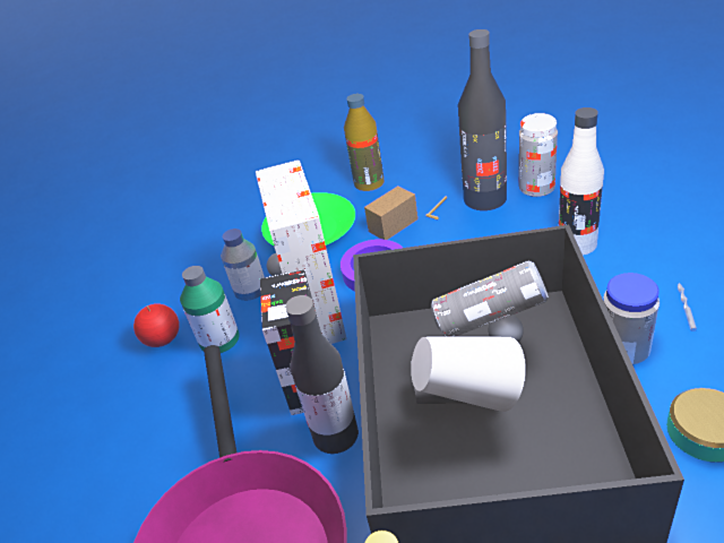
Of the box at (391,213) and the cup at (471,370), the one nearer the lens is the cup.
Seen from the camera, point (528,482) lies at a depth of 31.3 in.
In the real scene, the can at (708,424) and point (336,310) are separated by 19.0 in, point to point.
